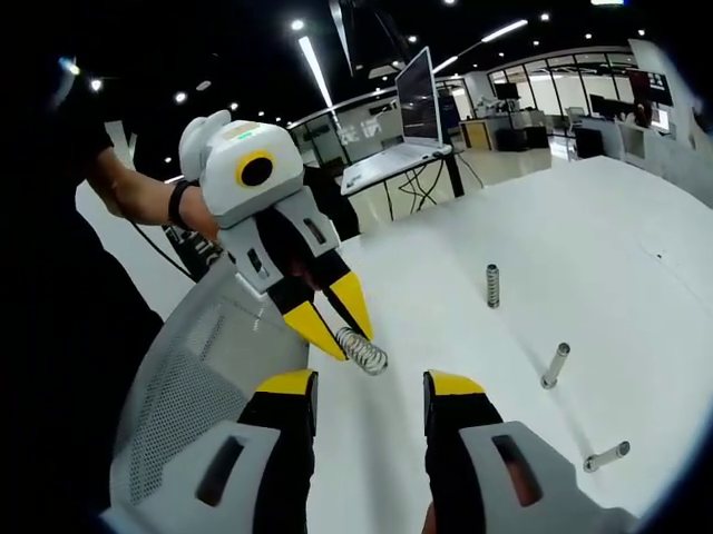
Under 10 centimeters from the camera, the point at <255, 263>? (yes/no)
No.
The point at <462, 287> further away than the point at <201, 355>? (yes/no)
Yes.
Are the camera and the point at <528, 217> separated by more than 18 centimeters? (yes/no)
Yes.
